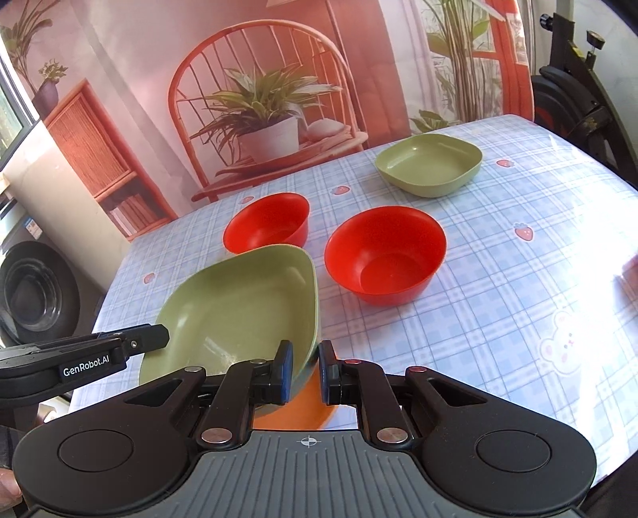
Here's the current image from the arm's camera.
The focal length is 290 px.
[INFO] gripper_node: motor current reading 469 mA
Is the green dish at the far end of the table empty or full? Empty
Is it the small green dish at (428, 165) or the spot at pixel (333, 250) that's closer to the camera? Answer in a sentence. It's the spot at pixel (333, 250).
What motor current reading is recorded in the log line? 469 mA
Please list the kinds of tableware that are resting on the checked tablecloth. Red bowls and green dishes
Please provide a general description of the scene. A black robotic gripper is positioned over a table covered with a pale blue checked cloth, on which several colourful bowls and dishes are arranged. The wall behind the table bears a printed picture of a potted plant on a chair. A front-loading appliance with a round door is visible at the left, and what appears to be exercise equipment stands at the upper right.
